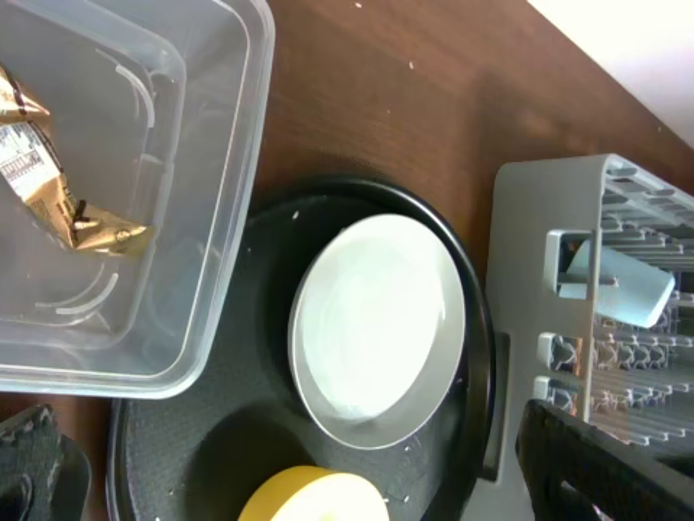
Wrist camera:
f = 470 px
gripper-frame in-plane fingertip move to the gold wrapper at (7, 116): Left: 132 millimeters and up: 38 millimeters.
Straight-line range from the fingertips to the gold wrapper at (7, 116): 205 millimeters.
